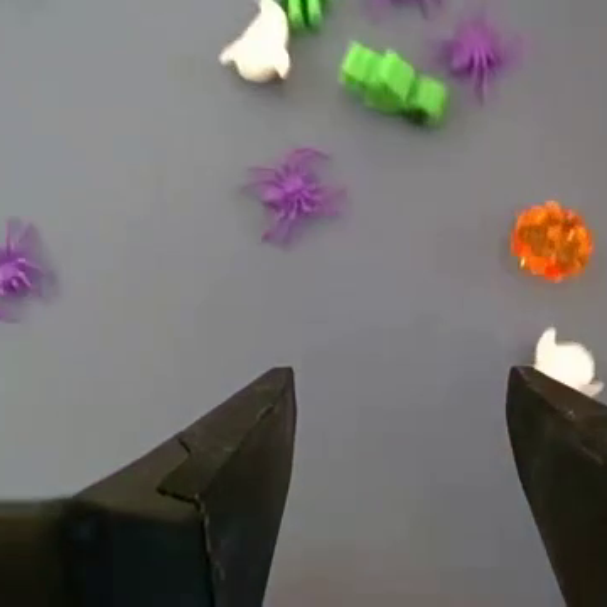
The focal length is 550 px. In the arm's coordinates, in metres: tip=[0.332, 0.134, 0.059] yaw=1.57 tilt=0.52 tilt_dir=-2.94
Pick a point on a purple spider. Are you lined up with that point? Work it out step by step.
Purple spider: pixel (5, 268)
Going straight down, the gripper lands at: (410, 390)
Error right in the picture ~ -0.135 m
Error up in the picture ~ 0.040 m
Picture right, in the arm's axes = (cos(yaw), sin(yaw)) = (cos(1.57), sin(1.57)) = (0.001, 1.000)
Picture up, in the arm's axes = (-sin(yaw), cos(yaw)) = (-1.000, 0.001)
Move = error right * picture right + error up * picture up = -0.135 * (0.001, 1.000) + 0.040 * (-1.000, 0.001) = (-0.040, -0.135) m
Goal = tip + move = (0.332, 0.134) + (-0.040, -0.135) = (0.292, -0.001) m
Distance to move = sqrt((-0.040)**2 + (-0.135)**2) = 0.141 m
Lined up (within 0.02 m)? 0.141 >= 0.02, so no
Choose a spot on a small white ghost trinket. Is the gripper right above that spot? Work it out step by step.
Small white ghost trinket: pixel (564, 363)
Going straight down, the gripper lands at: (410, 390)
Error right in the picture ~ 0.046 m
Error up in the picture ~ 0.007 m
Picture right, in the arm's axes = (cos(yaw), sin(yaw)) = (cos(1.57), sin(1.57)) = (0.001, 1.000)
Picture up, in the arm's axes = (-sin(yaw), cos(yaw)) = (-1.000, 0.001)
Move = error right * picture right + error up * picture up = 0.046 * (0.001, 1.000) + 0.007 * (-1.000, 0.001) = (-0.007, 0.046) m
Goal = tip + move = (0.332, 0.134) + (-0.007, 0.046) = (0.325, 0.180) m
Distance to move = sqrt((-0.007)**2 + 0.046**2) = 0.047 m
Lined up (within 0.02 m)? 0.047 >= 0.02, so no
